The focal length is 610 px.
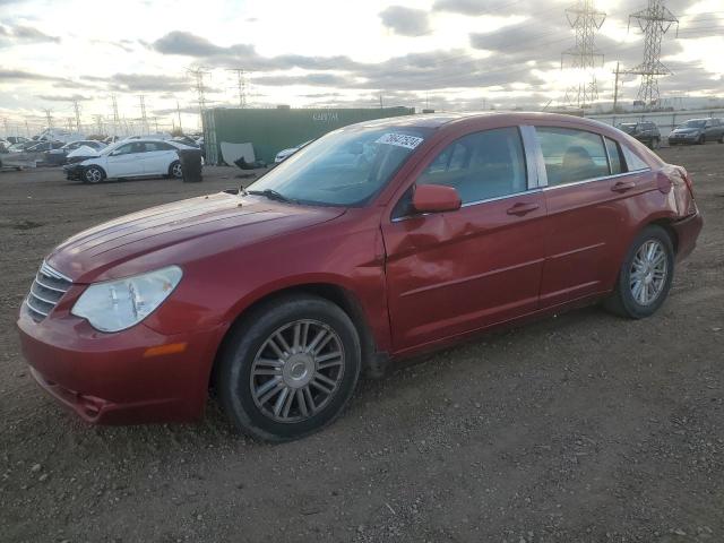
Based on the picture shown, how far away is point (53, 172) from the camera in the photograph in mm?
27828

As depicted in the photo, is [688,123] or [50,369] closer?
[50,369]

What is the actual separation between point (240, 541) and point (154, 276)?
121 centimetres

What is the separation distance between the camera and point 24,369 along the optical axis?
13.4 ft

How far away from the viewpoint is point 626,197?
441 cm

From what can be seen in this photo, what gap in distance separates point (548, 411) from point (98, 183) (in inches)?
790

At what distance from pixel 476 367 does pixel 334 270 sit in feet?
4.69

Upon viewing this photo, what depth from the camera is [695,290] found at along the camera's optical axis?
5.47 m

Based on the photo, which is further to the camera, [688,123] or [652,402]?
[688,123]

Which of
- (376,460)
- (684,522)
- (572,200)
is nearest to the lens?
(684,522)

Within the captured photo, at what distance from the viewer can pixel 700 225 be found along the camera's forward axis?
513 centimetres

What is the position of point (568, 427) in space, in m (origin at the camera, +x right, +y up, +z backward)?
(1.11, -0.83, -3.26)

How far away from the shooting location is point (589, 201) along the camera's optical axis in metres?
4.18

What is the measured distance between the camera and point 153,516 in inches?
103

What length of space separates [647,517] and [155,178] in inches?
855

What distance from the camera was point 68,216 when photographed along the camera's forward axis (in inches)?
465

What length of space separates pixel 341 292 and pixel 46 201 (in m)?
13.9

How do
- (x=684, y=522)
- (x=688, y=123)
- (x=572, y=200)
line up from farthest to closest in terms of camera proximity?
(x=688, y=123)
(x=572, y=200)
(x=684, y=522)

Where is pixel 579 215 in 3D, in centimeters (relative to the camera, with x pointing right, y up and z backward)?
(148, 38, -412)

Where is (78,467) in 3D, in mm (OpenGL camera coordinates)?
(-1377, -953, -2953)

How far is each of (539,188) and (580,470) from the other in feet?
6.06

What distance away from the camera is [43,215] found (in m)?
12.1

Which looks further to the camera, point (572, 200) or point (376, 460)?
point (572, 200)
